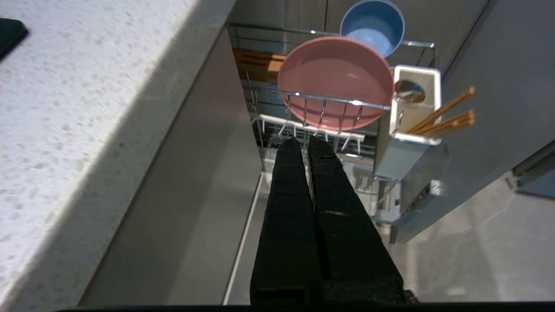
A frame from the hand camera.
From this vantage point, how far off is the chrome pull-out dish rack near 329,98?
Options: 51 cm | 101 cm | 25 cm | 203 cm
51 cm
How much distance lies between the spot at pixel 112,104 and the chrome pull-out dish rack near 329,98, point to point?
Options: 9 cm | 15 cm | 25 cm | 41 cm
41 cm
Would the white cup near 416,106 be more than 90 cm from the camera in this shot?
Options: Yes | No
No
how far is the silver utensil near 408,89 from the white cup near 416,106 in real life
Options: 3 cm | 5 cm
3 cm
